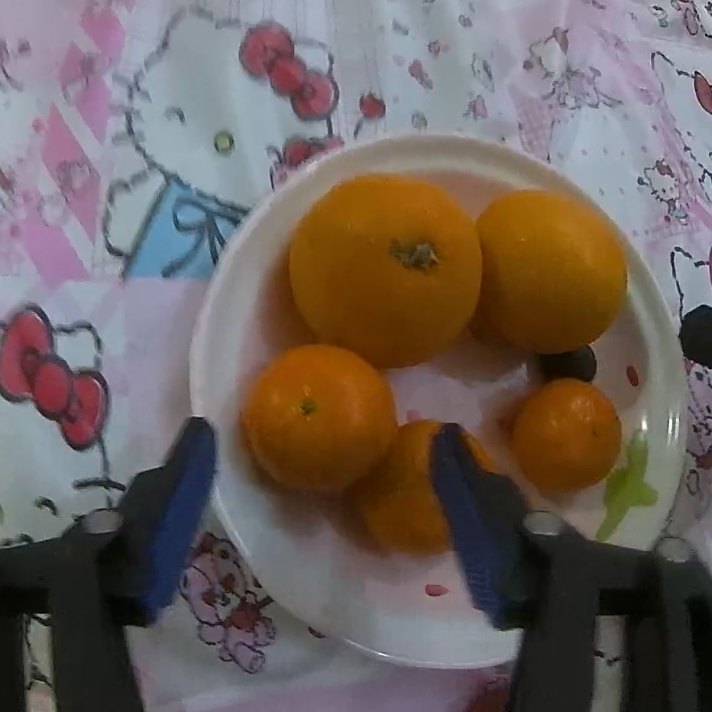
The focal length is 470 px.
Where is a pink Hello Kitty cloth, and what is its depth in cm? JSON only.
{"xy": [29, 189], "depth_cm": 14.3}
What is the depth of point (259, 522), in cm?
12.7
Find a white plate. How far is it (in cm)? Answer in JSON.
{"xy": [235, 495], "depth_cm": 12.7}
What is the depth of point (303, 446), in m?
0.121
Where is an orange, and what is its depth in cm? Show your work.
Location: (319, 415)
Edge pixels: (258, 466), (378, 372)
Apparent size = sqrt((378 - 258)^2 + (466 - 372)^2) = 152 px
Actual size: about 4.3 cm
Distance from the camera = focal length * actual size / apparent size = 470 * 4.3 / 152 = 13.3 cm
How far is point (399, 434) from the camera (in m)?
0.139
